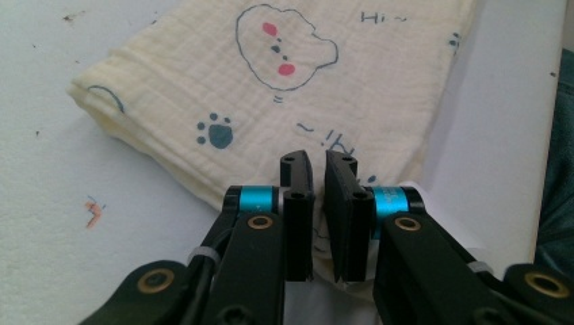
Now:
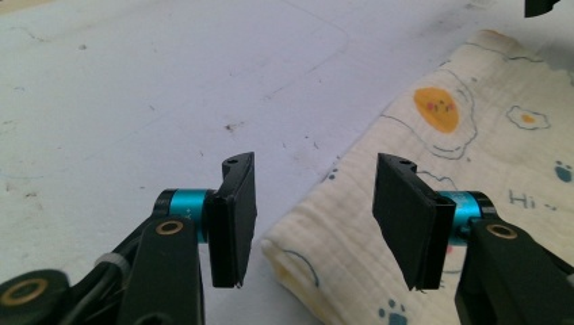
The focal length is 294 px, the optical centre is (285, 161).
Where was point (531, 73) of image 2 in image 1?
out of view
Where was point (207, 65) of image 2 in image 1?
out of view
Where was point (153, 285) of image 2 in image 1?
on the gripper
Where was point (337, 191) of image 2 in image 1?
[155, 31]
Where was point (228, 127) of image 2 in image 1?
[66, 18]
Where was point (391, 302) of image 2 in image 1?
[214, 117]
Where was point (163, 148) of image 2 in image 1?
out of view
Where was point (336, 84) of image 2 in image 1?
out of view
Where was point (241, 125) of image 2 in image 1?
[82, 13]
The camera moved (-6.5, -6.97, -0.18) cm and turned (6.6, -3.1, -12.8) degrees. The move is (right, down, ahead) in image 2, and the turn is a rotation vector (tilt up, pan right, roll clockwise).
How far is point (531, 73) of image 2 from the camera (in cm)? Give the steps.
In image 1: out of view, so can't triangulate
Estimated depth ≈ 23.7 cm
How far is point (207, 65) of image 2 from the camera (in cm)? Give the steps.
In image 1: out of view, so can't triangulate
Estimated depth ≈ 23.9 cm
